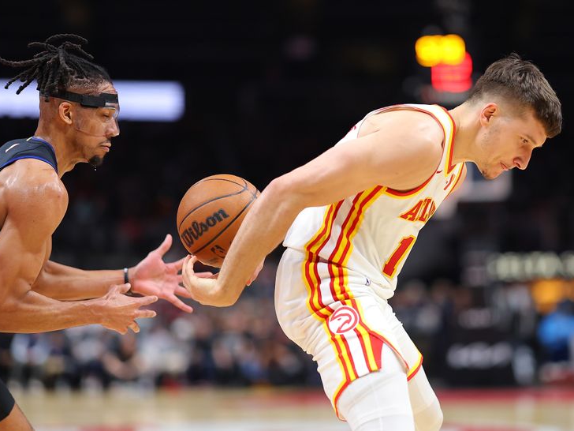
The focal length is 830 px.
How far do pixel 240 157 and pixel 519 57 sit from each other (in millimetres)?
17835

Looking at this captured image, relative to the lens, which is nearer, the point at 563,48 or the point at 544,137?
the point at 544,137

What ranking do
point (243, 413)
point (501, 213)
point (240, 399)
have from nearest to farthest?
point (243, 413)
point (240, 399)
point (501, 213)

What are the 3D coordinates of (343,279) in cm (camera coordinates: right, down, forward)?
(23, 27, 345)

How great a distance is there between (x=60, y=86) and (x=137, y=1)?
20.0m

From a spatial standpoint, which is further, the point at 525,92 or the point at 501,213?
the point at 501,213

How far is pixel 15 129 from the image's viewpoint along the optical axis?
1942 centimetres

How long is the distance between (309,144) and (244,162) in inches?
76.2

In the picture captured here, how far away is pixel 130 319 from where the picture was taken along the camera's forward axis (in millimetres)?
3708

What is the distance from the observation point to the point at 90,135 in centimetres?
398

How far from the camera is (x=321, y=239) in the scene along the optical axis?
3.49 metres

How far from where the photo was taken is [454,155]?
139 inches

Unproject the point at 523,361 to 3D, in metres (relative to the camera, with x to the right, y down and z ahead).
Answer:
(4.22, 2.60, 14.91)

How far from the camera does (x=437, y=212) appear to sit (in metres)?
18.3

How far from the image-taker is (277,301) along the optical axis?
3.62 meters

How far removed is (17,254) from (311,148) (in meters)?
18.7

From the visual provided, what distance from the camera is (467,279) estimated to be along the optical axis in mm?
18508

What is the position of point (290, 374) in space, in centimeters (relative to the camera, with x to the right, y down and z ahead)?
(6, 281, 1471)

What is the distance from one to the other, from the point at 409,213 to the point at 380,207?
15cm

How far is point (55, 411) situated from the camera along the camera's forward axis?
11.2 meters

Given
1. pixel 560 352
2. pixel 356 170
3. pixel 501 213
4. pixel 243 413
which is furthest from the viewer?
pixel 501 213

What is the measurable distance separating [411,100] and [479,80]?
16.3 meters

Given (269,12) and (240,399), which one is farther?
(269,12)
